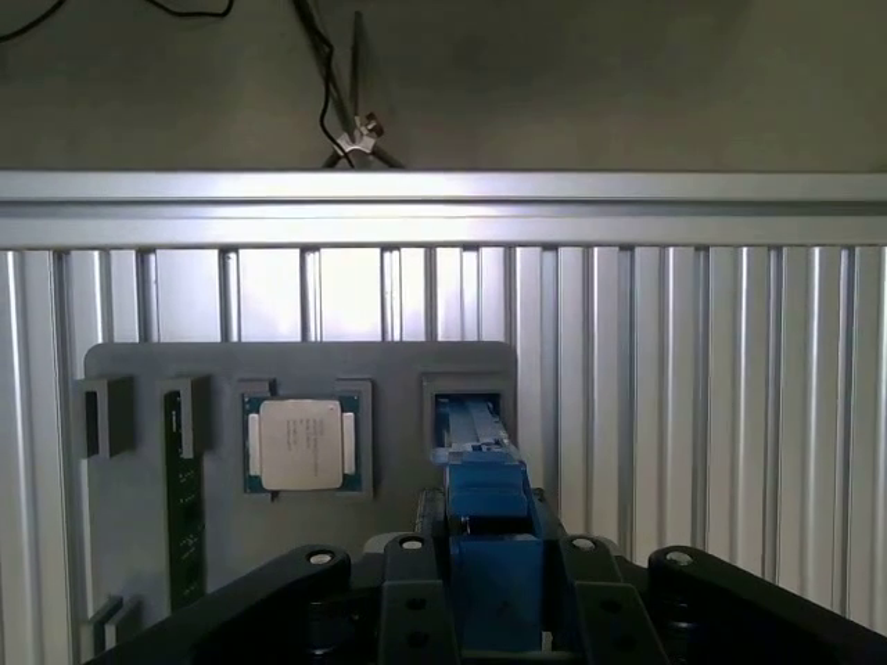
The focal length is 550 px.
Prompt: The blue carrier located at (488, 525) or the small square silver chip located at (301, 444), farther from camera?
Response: the small square silver chip

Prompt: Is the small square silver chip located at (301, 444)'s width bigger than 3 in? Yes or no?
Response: no

